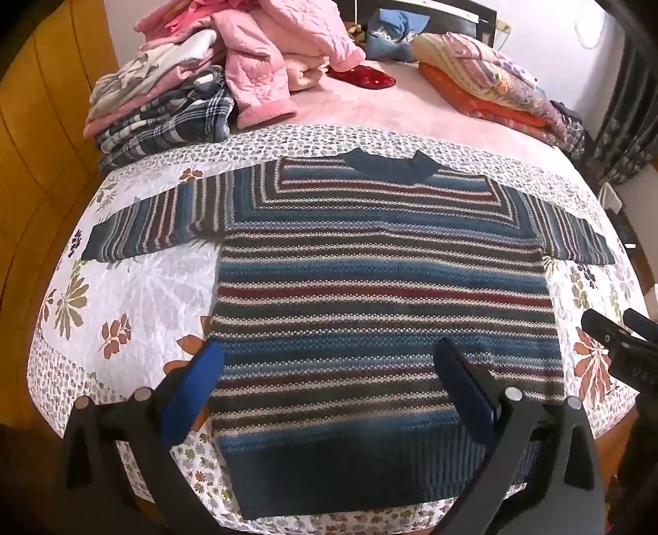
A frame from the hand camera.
Question: Which of the two, the surface at [420, 269] or the surface at [503, 99], is further from the camera?
Answer: The surface at [503, 99]

Question: From where this photo was taken, how far away is the floral quilt at [133, 289]?
Answer: 32.2cm

Question: Not the pixel distance, the real one: how far is the surface at [537, 239] from the floral quilt at [133, 289]?
Answer: 69.5cm

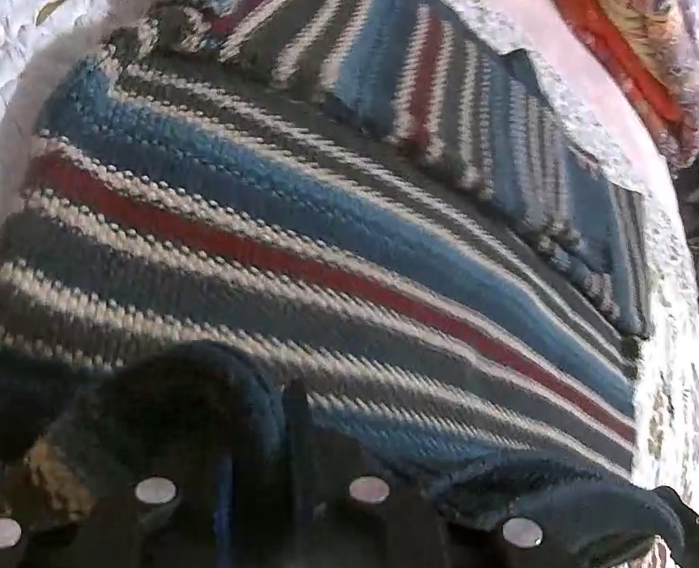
Question: Which of the two, the surface at [418, 10] or the surface at [631, 50], is further from the camera?
Answer: The surface at [631, 50]

Question: From where this photo was taken, how far away is the surface at [43, 18]?
Answer: 16.4cm

Question: Not the pixel distance, the real one: how far is the surface at [631, 50] from the surface at [397, 488]?
Answer: 100.1cm

